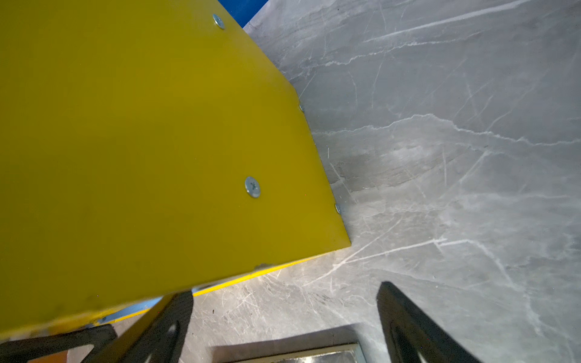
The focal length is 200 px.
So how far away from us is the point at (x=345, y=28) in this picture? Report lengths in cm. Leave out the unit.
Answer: 25.4
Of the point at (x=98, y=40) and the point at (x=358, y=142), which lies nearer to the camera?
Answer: point at (x=98, y=40)
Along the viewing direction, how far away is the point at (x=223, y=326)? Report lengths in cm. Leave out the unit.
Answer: 27.1
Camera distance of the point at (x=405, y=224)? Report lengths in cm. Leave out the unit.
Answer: 18.1
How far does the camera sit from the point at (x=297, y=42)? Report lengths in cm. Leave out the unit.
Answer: 29.4
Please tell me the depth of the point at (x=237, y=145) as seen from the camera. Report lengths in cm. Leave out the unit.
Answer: 10.7
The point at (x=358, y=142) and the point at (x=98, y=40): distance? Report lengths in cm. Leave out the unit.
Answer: 20.7
